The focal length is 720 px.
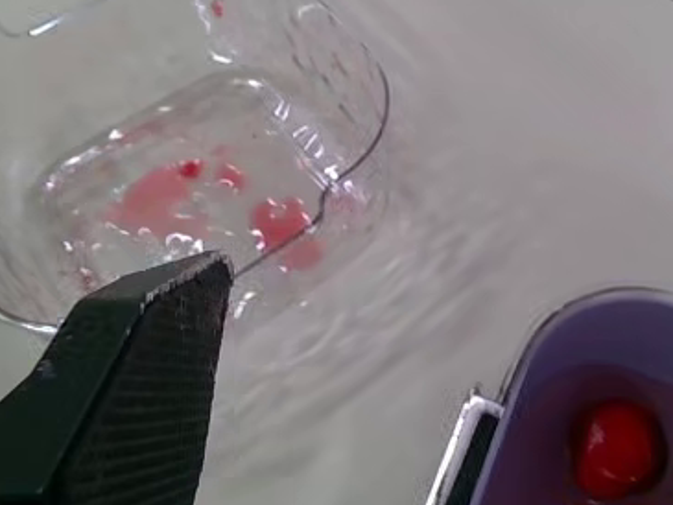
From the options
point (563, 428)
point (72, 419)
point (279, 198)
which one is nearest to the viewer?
point (72, 419)

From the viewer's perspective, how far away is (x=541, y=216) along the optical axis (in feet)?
1.000

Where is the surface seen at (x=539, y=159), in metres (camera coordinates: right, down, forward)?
(0.091, -0.042, 0.318)

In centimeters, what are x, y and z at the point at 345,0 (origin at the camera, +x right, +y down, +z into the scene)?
(0.5, -12.9, 36.5)

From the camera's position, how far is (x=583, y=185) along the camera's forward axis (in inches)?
12.23

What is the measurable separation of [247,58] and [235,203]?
0.081 metres

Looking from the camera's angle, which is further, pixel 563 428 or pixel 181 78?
pixel 181 78

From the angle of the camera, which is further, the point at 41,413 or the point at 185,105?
the point at 185,105

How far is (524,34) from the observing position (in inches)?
13.88

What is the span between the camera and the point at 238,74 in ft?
1.149

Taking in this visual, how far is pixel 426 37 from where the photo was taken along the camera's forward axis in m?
0.352

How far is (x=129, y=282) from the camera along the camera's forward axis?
86mm

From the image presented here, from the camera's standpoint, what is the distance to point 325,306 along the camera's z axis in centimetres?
29.4

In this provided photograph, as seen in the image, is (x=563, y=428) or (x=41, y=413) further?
(x=563, y=428)

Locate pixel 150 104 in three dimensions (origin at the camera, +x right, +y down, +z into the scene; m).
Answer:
(-0.087, -0.070, 0.346)

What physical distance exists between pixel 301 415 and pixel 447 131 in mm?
140

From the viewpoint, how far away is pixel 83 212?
32.3cm

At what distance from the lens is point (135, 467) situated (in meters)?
0.072

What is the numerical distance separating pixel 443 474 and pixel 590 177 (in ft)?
0.590

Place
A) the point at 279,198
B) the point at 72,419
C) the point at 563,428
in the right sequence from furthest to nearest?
the point at 279,198
the point at 563,428
the point at 72,419

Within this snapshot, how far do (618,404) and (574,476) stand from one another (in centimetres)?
2.8

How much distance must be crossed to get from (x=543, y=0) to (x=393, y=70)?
0.096 meters

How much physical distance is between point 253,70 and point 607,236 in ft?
0.599
